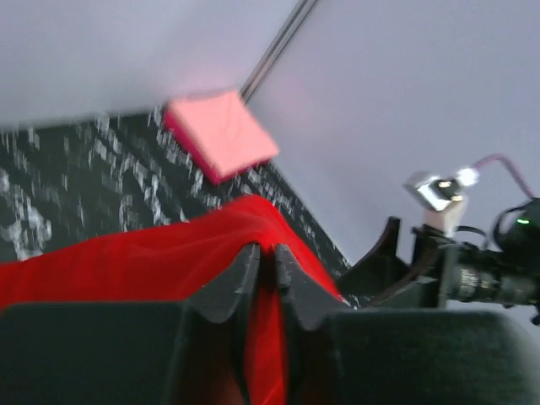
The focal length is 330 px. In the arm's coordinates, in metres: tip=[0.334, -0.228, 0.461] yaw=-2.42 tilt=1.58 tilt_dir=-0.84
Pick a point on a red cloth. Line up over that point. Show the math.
Red cloth: at (164, 261)
Going straight down, the gripper lands at: (267, 248)
Offset right in the picture ≈ -0.038 m
Offset up in the picture ≈ -0.007 m
Picture right, in the arm's axes = (cos(yaw), sin(yaw)) = (cos(-2.42), sin(-2.42)) = (-0.751, -0.661)
Picture up, in the arm's axes = (-sin(yaw), cos(yaw)) = (0.661, -0.751)
Move = offset right × picture right + offset up × picture up = -0.038 × (-0.751, -0.661) + (-0.007) × (0.661, -0.751) = (0.024, 0.030) m
New position = tip + move = (0.334, -0.228) + (0.024, 0.030) = (0.358, -0.198) m
Distance to move = √(0.024² + 0.030²) = 0.038 m
Lined up to begin with (within 0.02 m)? 0.038 ≥ 0.02, so no
